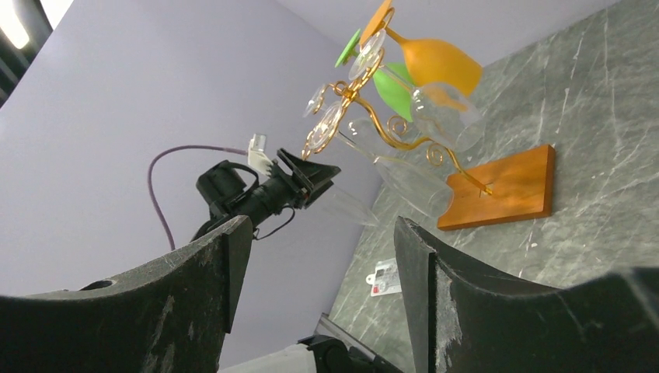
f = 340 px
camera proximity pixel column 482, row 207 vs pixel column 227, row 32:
pixel column 482, row 207
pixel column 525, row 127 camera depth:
61.0cm
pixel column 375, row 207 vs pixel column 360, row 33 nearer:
pixel column 360, row 33
